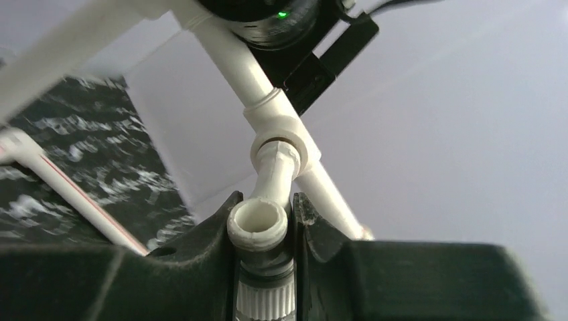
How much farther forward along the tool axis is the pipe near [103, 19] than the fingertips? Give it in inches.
Looks like 3.8 inches.

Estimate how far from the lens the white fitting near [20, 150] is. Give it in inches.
That's 15.4 inches.

